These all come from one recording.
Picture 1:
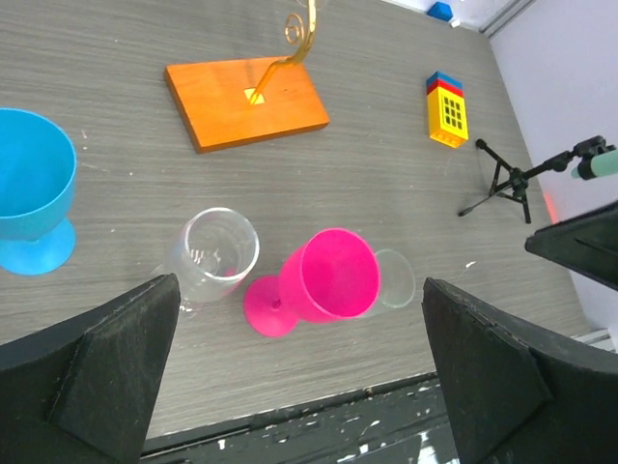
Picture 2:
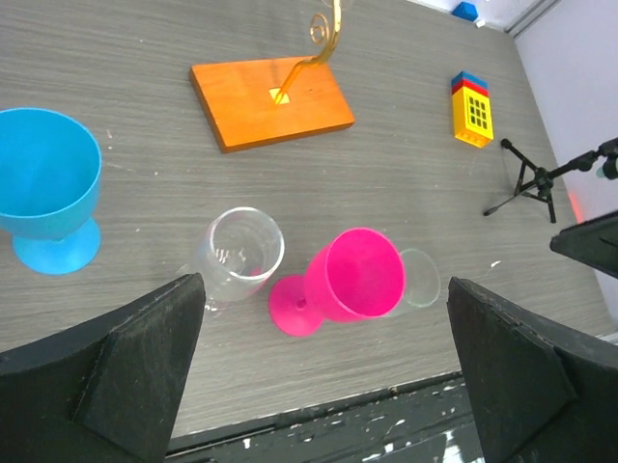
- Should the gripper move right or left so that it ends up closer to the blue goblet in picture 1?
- Left.
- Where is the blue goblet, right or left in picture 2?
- Left.
